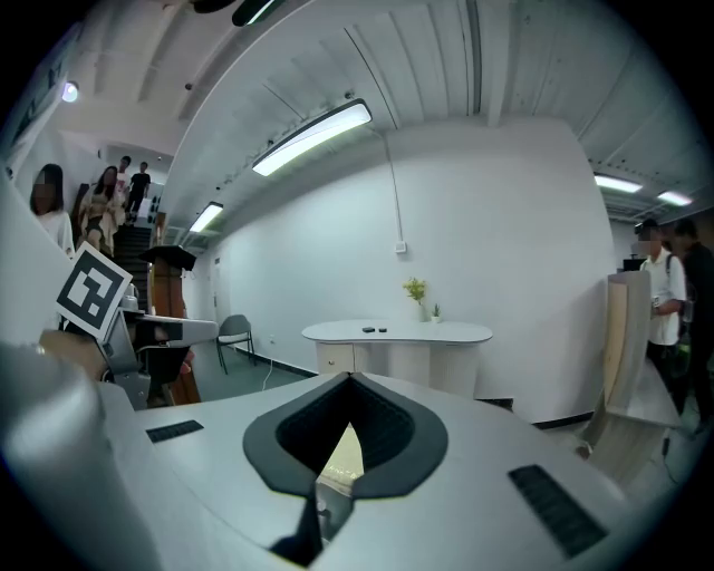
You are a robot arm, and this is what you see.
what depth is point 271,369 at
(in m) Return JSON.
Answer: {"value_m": 2.02}
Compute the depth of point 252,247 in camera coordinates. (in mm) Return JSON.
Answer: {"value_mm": 2240}
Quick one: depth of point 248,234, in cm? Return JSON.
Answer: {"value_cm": 232}
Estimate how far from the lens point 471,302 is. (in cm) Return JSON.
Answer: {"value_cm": 104}
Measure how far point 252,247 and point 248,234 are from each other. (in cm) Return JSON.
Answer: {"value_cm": 29}
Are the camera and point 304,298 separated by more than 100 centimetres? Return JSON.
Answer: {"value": true}
